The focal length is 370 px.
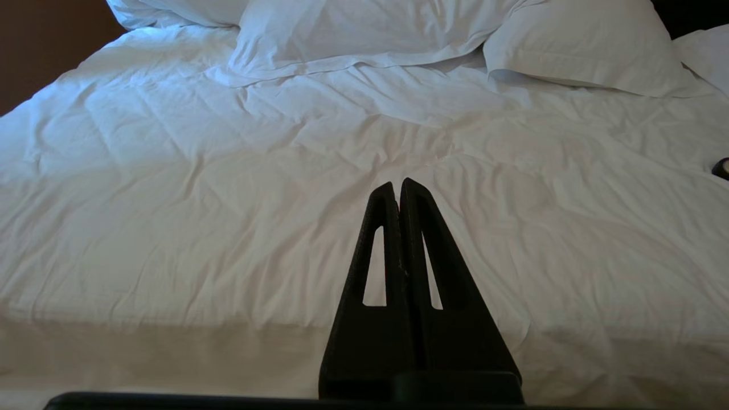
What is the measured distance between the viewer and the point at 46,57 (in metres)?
1.810

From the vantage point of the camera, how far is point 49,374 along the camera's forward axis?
610mm

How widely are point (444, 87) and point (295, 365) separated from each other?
26.26 inches

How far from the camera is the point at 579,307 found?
45.0cm

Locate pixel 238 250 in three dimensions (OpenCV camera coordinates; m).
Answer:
(-0.170, 0.059, 0.520)

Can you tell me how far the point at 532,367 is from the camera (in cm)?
46.6

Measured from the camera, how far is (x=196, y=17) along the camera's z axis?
1.126 m

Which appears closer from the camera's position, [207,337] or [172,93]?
[207,337]

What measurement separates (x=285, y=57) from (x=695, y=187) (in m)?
0.872

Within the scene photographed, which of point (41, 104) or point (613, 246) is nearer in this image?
point (613, 246)

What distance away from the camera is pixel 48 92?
87.2cm

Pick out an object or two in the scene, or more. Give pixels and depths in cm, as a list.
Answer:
- white bed sheet (170, 199): 59.9 cm

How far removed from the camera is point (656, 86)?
80.4 centimetres

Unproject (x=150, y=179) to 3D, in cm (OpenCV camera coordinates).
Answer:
(-36.1, -5.0, 63.6)

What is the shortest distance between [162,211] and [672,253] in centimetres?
74.0

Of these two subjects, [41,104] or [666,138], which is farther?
[41,104]

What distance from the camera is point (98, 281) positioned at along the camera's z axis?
50.2 cm

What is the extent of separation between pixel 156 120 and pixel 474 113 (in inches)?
26.24
